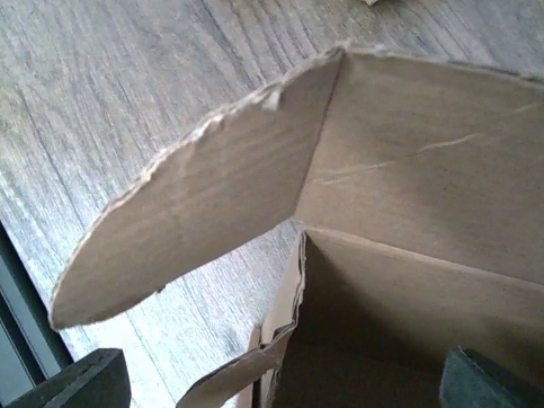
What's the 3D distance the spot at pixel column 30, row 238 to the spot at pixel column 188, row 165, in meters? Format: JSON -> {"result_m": 0.259}
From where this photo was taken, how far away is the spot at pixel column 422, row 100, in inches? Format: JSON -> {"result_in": 2.4}
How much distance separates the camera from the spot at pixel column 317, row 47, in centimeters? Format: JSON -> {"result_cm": 30.0}
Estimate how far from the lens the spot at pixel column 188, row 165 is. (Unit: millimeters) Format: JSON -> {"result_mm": 58}
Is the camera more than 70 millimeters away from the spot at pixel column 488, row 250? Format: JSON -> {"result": true}
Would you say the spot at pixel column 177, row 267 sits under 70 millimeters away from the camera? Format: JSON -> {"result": false}
